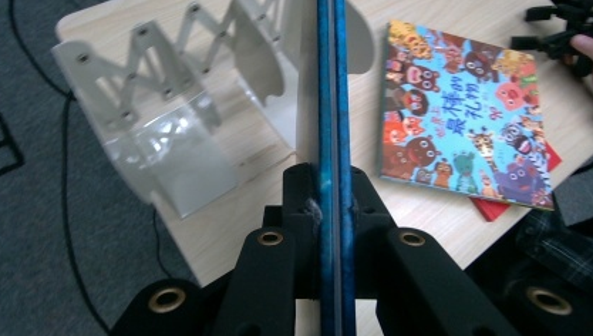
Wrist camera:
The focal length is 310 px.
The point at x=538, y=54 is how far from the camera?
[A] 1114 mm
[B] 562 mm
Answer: B
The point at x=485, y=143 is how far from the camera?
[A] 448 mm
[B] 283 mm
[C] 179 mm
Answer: A
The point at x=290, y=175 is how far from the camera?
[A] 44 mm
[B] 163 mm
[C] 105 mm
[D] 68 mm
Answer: C
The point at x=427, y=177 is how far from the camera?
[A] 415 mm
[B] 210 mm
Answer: A
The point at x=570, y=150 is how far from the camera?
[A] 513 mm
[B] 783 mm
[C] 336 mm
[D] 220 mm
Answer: A
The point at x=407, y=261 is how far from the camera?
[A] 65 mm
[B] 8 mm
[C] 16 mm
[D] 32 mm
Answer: A
